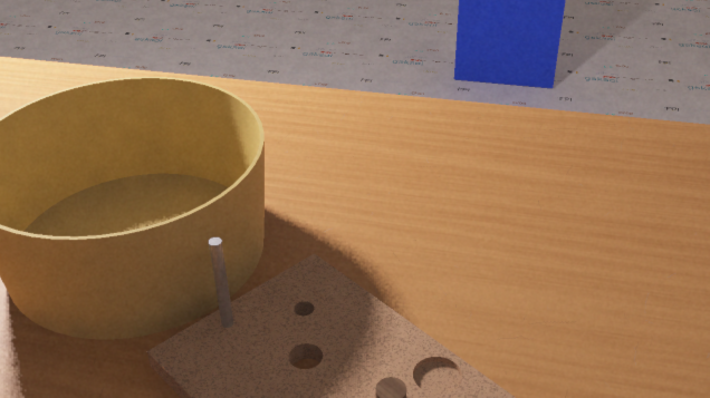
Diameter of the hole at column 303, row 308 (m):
0.013
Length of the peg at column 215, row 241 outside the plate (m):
0.065
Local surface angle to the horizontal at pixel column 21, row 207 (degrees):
84
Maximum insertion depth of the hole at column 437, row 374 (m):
0.004
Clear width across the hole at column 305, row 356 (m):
0.020
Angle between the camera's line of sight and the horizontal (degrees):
36
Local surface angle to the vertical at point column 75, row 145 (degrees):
5
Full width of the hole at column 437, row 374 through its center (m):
0.028
